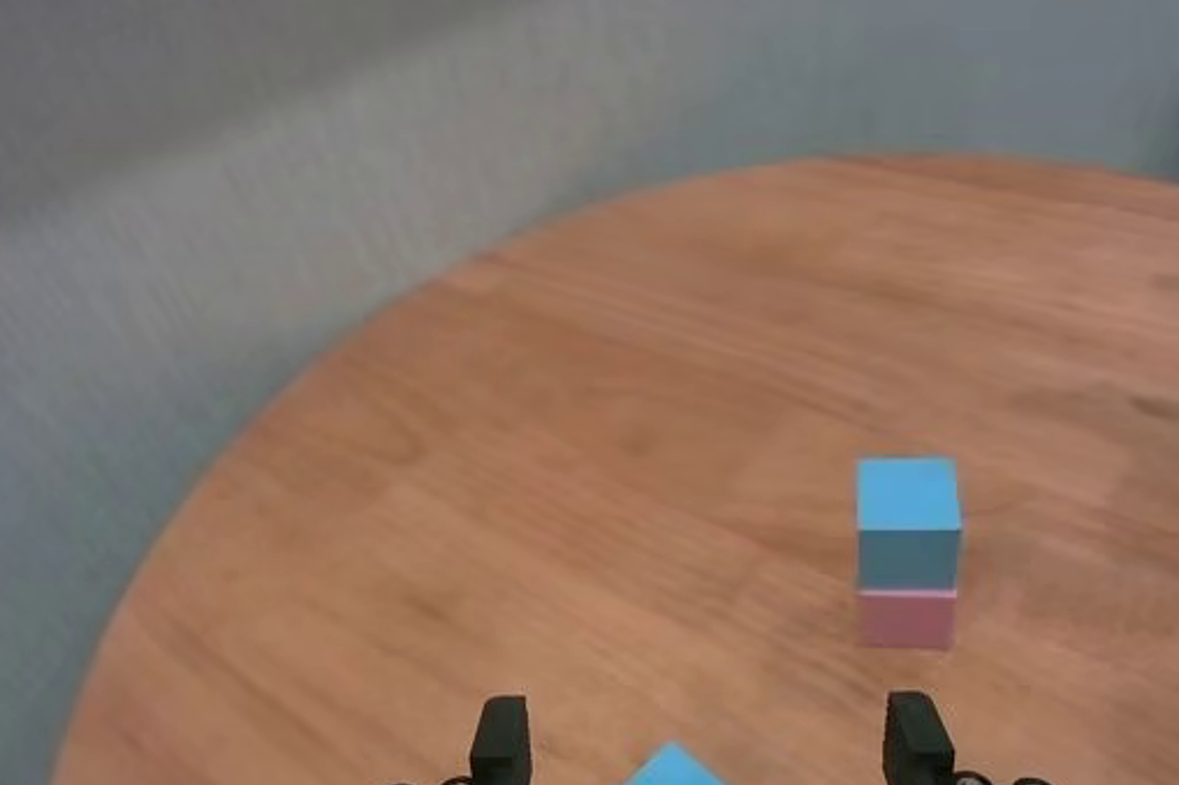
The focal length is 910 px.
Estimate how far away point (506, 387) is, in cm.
44.4
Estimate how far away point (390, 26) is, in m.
0.443
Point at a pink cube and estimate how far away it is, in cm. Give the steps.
Pixel: (899, 619)
Edges: (860, 620), (953, 620)
Size in the image = 953 - 860 = 93 px
Real size ≈ 2.9 cm
Depth = focal length × real size / size in the image = 910 × 2.9 / 93 = 28.4 cm
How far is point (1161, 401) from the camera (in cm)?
36.6
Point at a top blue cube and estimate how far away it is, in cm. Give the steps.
Pixel: (904, 496)
Edges: (859, 496), (956, 492)
Size in the image = √((956 - 859)² + (496 - 492)²) = 97 px
Real size ≈ 2.9 cm
Depth = focal length × real size / size in the image = 910 × 2.9 / 97 = 27.2 cm
